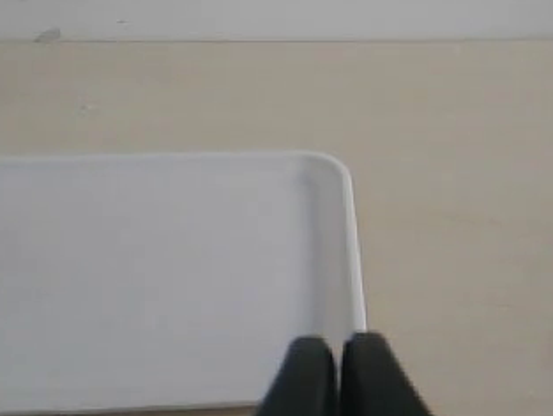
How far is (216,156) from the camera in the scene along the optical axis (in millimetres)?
529

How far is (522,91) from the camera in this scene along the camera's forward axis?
0.599m

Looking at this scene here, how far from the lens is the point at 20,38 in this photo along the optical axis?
2.301 feet

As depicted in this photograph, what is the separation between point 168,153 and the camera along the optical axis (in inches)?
21.13

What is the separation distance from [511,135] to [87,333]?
29.2 cm

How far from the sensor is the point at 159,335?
405 mm

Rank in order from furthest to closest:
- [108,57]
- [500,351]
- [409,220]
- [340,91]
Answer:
[108,57], [340,91], [409,220], [500,351]

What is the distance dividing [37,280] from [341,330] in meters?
0.154

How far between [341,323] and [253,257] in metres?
0.068

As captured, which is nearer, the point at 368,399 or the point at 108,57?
the point at 368,399

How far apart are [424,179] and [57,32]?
0.343 m

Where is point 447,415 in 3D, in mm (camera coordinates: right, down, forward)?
(70, 85, 358)

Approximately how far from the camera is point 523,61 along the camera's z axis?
641 millimetres

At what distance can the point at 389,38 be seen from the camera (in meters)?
0.678

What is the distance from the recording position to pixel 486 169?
20.24 inches

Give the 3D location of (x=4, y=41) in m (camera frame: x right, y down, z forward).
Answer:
(-0.213, -0.131, 0.700)

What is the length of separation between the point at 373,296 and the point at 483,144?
164mm

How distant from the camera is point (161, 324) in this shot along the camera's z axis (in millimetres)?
412

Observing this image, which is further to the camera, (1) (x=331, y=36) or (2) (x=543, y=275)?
(1) (x=331, y=36)

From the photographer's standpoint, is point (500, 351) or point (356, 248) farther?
point (356, 248)

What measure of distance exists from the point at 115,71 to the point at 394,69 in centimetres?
20.6

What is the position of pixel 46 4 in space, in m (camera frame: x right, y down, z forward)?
(-0.176, -0.157, 0.683)

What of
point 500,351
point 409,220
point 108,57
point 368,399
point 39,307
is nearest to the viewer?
point 368,399
